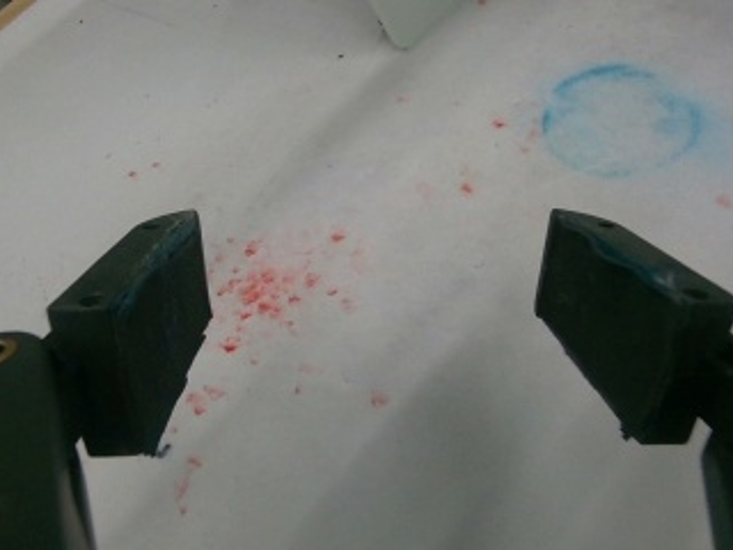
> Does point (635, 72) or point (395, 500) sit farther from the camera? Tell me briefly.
Between point (635, 72) and point (395, 500), the one lying at greater depth is point (635, 72).
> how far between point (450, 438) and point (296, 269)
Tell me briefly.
The Euclidean distance from point (450, 438) to point (296, 269) measures 7.5 centimetres.
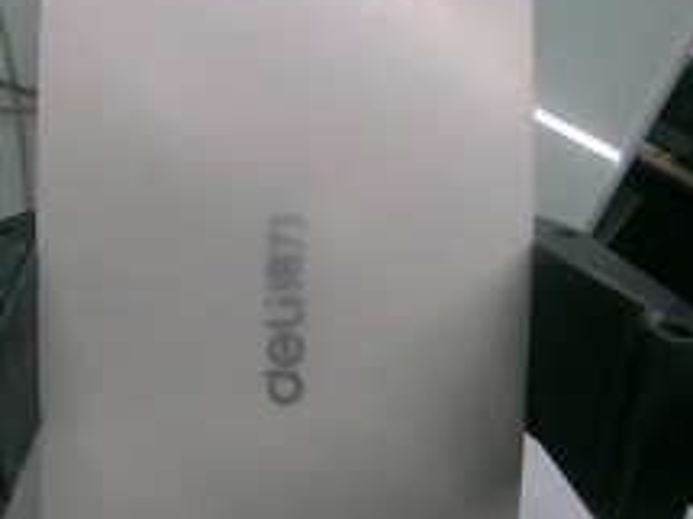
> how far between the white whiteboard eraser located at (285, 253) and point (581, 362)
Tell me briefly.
The Euclidean distance from the white whiteboard eraser located at (285, 253) to point (581, 362) measures 3.6 centimetres.
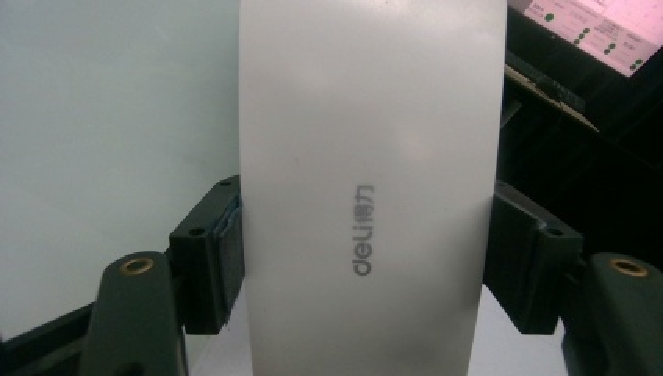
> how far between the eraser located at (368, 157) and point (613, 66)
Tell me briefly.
The Euclidean distance from the eraser located at (368, 157) to point (613, 66) measures 163.3 centimetres.
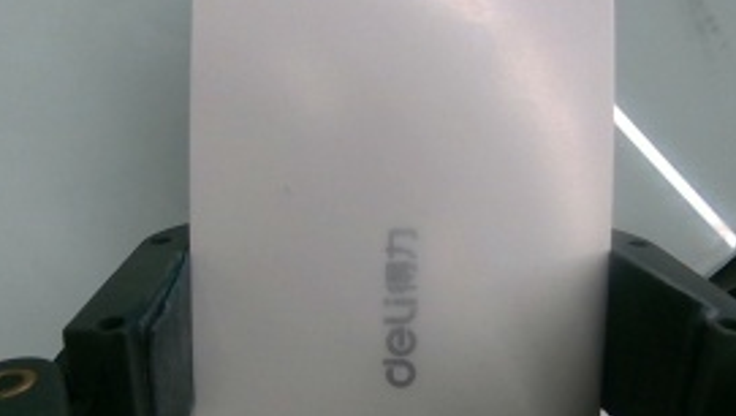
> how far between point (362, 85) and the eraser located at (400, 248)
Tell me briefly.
The Euclidean distance from point (362, 85) to the eraser located at (400, 248) measures 2.4 centimetres.
